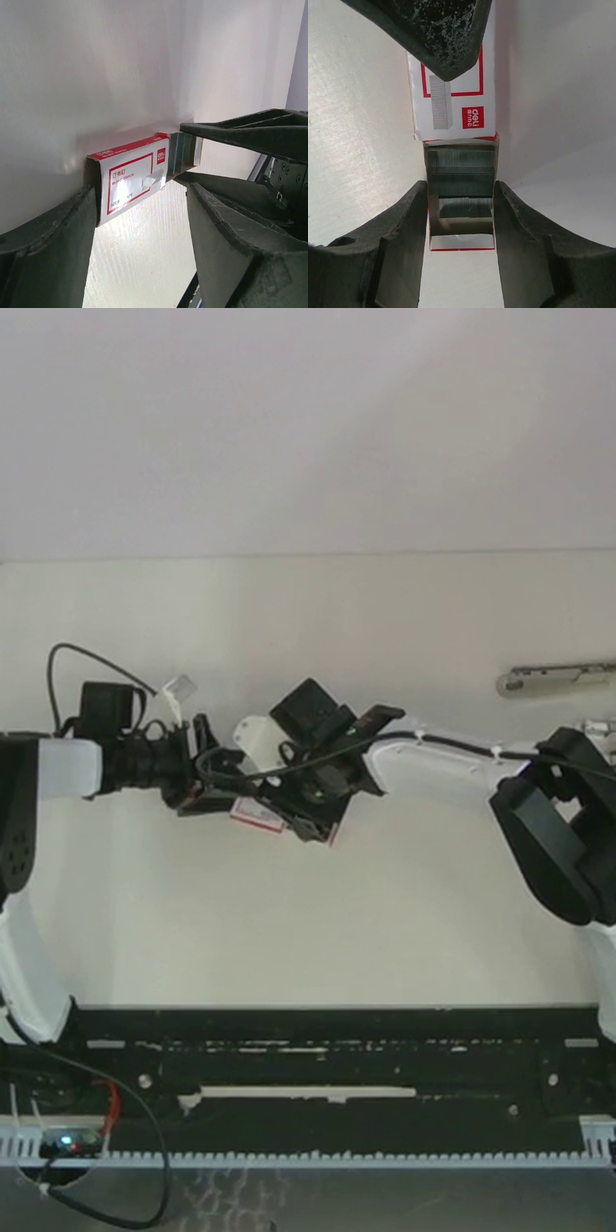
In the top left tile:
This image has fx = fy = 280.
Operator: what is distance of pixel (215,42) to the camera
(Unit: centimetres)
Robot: 25 cm
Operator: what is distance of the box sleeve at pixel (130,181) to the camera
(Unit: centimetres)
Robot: 17 cm
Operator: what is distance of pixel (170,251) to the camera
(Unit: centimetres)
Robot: 28 cm
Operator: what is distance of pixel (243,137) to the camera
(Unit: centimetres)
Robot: 18 cm
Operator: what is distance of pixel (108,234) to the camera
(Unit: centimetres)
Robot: 18 cm
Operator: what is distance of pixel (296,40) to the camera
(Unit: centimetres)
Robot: 64 cm
